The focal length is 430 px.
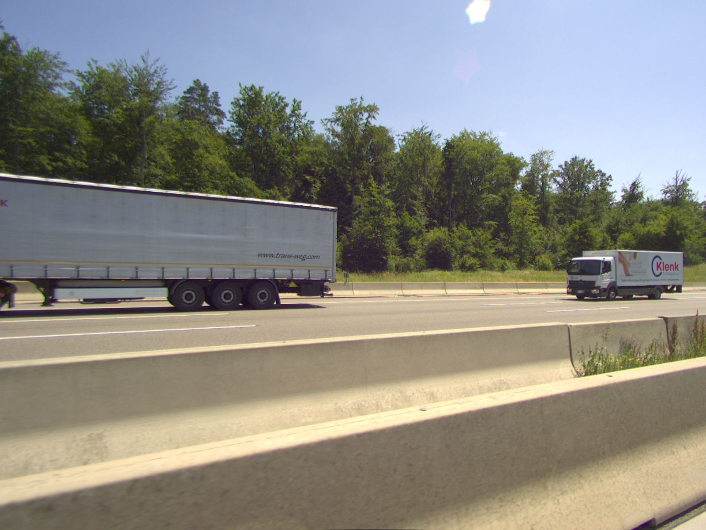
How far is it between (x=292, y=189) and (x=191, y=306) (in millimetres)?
56641

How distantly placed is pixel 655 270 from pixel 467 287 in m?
12.0

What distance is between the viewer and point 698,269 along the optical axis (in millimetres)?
69047

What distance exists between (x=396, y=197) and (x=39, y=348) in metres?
68.2

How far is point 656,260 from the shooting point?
27.2m

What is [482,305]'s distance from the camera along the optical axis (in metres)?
18.3

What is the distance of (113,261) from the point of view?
14.5 m

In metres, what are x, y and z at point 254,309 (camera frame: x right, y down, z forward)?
(-3.49, 1.53, 15.72)

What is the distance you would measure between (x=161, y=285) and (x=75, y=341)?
21.3ft

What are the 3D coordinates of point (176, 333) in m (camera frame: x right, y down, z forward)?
(-3.89, 1.45, 9.87)

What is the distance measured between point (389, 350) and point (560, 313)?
13.1m

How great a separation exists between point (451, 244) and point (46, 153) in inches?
2371

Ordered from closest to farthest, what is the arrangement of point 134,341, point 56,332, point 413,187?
point 134,341
point 56,332
point 413,187

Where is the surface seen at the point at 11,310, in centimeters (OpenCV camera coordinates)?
(-1061, 137, 1419)

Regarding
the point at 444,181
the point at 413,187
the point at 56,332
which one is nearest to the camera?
the point at 56,332

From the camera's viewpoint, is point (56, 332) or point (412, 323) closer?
point (56, 332)

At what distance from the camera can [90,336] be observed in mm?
9499

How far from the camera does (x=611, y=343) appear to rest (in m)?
5.91

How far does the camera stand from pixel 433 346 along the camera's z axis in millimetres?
4455

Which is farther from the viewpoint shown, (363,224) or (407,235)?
(407,235)

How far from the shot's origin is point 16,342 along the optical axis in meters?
8.66

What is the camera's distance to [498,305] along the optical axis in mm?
18714

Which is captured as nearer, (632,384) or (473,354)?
(632,384)
